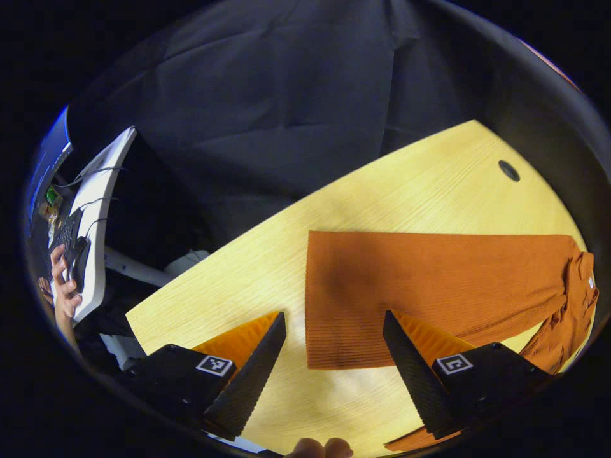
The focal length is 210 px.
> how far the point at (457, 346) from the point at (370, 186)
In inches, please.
7 in
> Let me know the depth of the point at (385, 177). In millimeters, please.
185 mm
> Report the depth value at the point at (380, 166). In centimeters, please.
19 cm
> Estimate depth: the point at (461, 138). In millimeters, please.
229 mm
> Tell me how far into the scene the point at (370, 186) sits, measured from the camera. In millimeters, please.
183 mm
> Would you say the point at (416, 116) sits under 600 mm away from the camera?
yes
